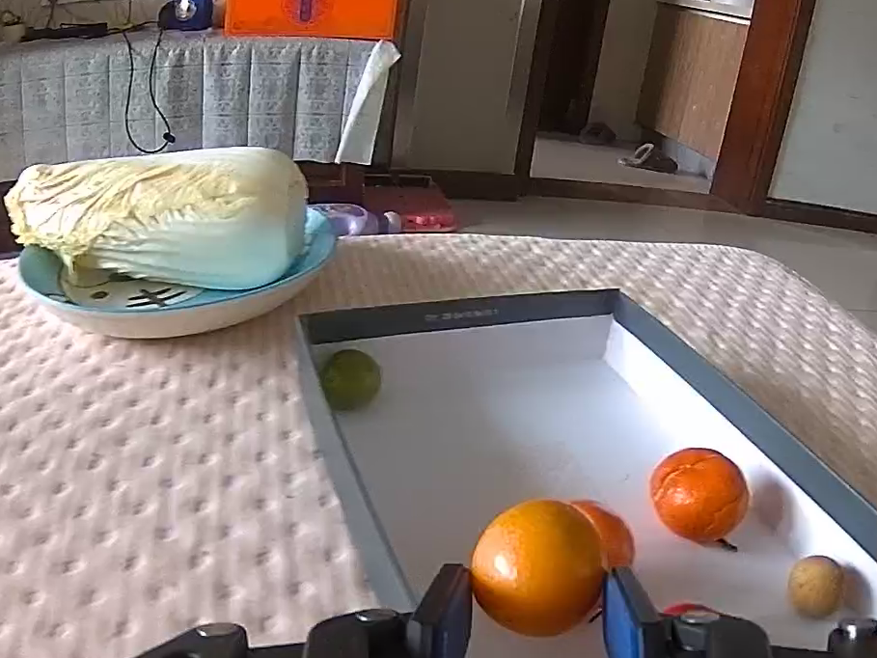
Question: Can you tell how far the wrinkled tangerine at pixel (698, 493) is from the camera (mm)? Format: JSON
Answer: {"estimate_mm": 270}

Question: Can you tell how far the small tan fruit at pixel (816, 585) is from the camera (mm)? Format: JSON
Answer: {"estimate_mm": 249}

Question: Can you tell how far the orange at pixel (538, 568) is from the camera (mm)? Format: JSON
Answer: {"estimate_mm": 147}

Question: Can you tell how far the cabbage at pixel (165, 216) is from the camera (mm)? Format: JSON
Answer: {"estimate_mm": 354}

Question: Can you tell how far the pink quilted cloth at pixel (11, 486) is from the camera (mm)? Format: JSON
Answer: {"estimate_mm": 244}

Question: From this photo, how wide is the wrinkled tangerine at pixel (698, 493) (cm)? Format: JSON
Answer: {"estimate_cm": 4.1}

